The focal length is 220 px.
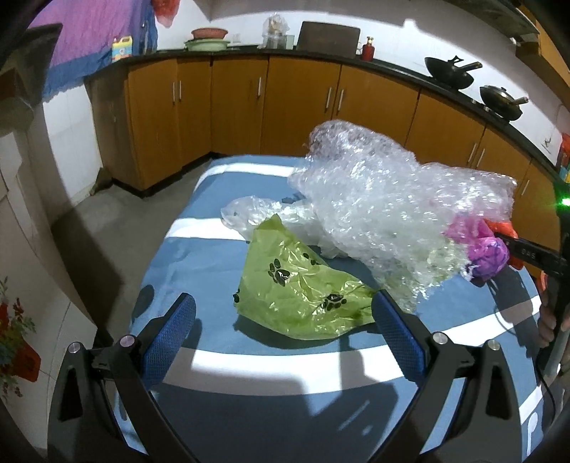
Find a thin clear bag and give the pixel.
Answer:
(249, 214)

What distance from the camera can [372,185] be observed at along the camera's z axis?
0.429ft

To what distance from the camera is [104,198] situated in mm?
1042

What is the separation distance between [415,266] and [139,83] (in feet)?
3.775

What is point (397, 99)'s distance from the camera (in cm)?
77.0

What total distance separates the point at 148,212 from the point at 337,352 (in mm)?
1157

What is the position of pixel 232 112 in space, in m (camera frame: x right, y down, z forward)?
(-0.310, -0.701, 1.137)

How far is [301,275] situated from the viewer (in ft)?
0.412

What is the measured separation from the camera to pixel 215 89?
3.528ft

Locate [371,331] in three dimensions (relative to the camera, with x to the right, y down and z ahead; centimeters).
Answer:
(6.5, 7.5, 14.4)

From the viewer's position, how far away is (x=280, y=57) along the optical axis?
847mm

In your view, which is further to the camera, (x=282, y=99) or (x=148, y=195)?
(x=148, y=195)

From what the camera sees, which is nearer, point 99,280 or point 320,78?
point 99,280

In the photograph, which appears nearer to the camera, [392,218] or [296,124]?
[392,218]

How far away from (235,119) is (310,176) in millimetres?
1196

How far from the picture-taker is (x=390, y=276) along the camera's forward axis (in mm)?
121

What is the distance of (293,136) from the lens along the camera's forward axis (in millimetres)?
1097

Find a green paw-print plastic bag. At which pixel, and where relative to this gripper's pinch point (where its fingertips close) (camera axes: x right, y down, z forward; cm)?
(296,281), offset (0.7, -0.6, -0.9)

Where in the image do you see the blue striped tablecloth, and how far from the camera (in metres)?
(185, 264), 0.171 metres

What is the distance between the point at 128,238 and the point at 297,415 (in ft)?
3.489
